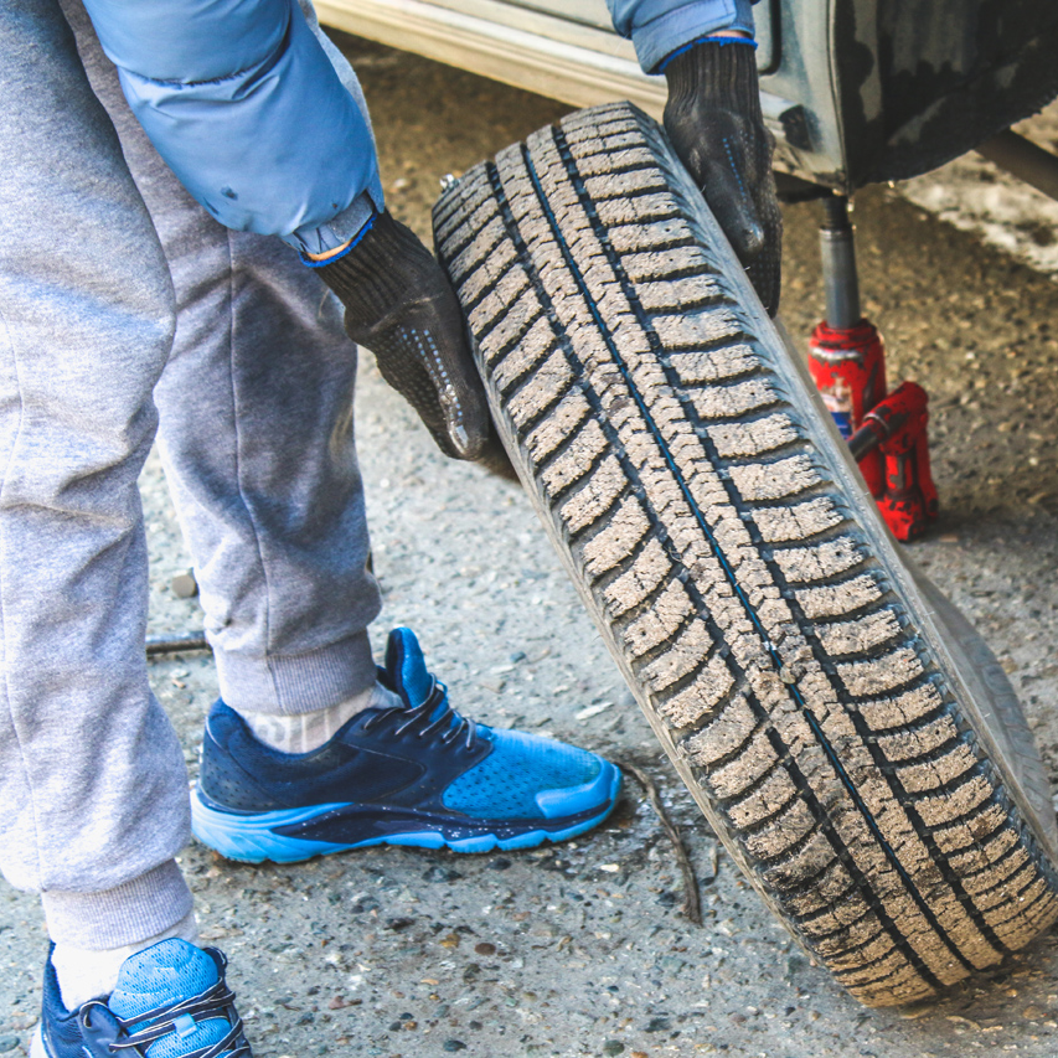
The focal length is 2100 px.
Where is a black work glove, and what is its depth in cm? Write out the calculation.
Position in the image: (729, 151)
Edges: (698, 44), (774, 310)
Size in pixels = √((774 - 698)² + (310 - 44)²) = 277 px
Physical size ≈ 18.2 cm
Depth = focal length × physical size / size in pixels = 2100 × 18.2 / 277 = 138.0 cm
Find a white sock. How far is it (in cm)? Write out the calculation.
Position in the image: (315, 722)
Edges: (256, 736), (398, 697)
Size in pixels = √((398 - 256)² + (736 - 697)²) = 147 px
Physical size ≈ 10.5 cm
Depth = focal length × physical size / size in pixels = 2100 × 10.5 / 147 = 150.0 cm
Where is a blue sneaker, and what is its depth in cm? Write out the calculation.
Position in the image: (395, 780)
Edges: (195, 786), (618, 774)
Size in pixels = √((618 - 195)² + (786 - 774)²) = 423 px
Physical size ≈ 30.2 cm
Depth = focal length × physical size / size in pixels = 2100 × 30.2 / 423 = 149.9 cm
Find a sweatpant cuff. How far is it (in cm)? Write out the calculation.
Position in the image: (297, 677)
Edges: (221, 689), (375, 666)
Size in pixels = √((375 - 221)² + (689 - 666)²) = 156 px
Physical size ≈ 10.9 cm
Depth = focal length × physical size / size in pixels = 2100 × 10.9 / 156 = 146.7 cm
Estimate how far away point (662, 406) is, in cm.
121.8
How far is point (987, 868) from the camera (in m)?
1.230
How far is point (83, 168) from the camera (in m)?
1.196
